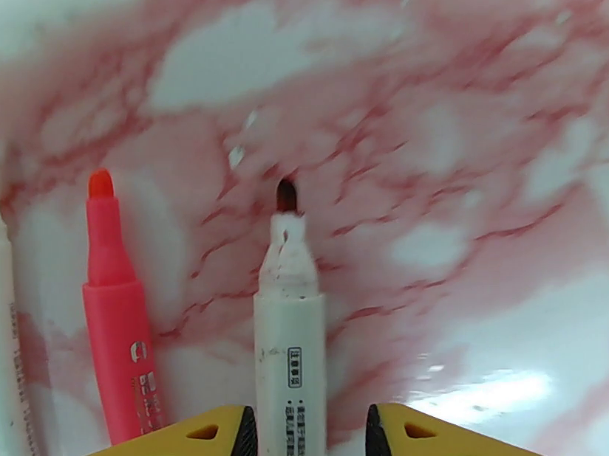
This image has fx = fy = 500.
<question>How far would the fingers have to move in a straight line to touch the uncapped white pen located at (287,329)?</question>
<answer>Roughly 19 millimeters</answer>
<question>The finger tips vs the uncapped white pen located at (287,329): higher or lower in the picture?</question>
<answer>Lower</answer>
